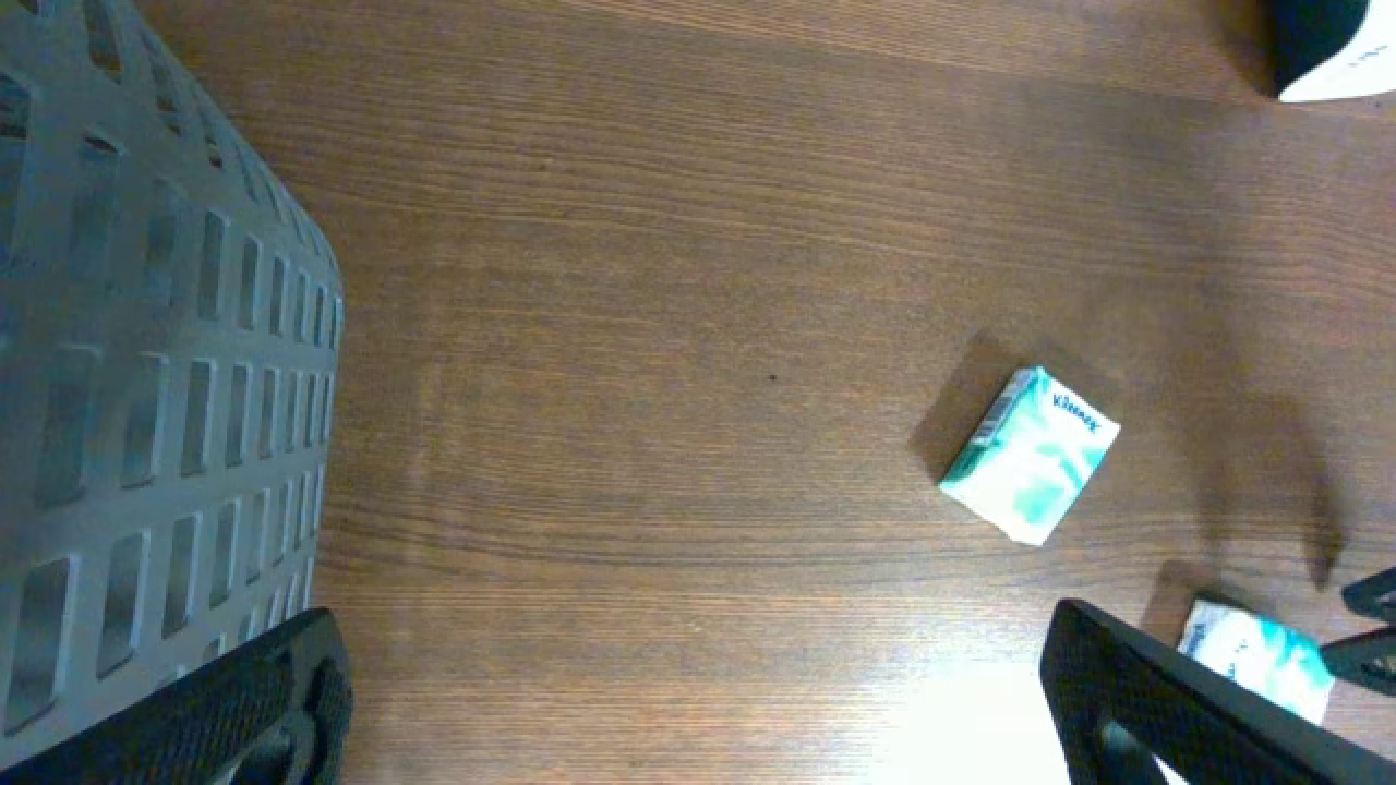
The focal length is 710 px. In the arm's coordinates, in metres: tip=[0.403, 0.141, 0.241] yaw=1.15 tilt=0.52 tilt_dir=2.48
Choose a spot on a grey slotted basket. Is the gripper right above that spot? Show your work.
Grey slotted basket: pixel (171, 295)
Where the gripper would land: (628, 486)
Offset right in the image ≈ -0.105 m
Offset up in the image ≈ 0.055 m
Image right, in the arm's axes = (cos(yaw), sin(yaw)) = (cos(1.15), sin(1.15)) = (0.408, 0.913)
Image up, in the arm's axes = (-sin(yaw), cos(yaw)) = (-0.913, 0.408)
Move = offset right × image right + offset up × image up = -0.105 × (0.408, 0.913) + 0.055 × (-0.913, 0.408) = (-0.093, -0.073) m
Target = tip + move = (0.403, 0.141) + (-0.093, -0.073) = (0.310, 0.068) m
Distance to move = √((-0.093)² + (-0.073)²) = 0.118 m
Lined up (within 0.02 m)? 0.118 ≥ 0.02, so no
